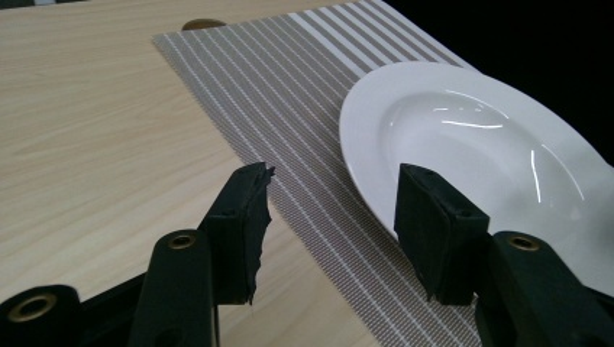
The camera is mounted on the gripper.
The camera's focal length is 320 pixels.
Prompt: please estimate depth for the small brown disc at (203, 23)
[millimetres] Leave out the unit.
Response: 316

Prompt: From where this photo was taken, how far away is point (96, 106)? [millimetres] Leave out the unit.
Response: 227

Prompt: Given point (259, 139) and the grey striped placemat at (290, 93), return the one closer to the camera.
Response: point (259, 139)

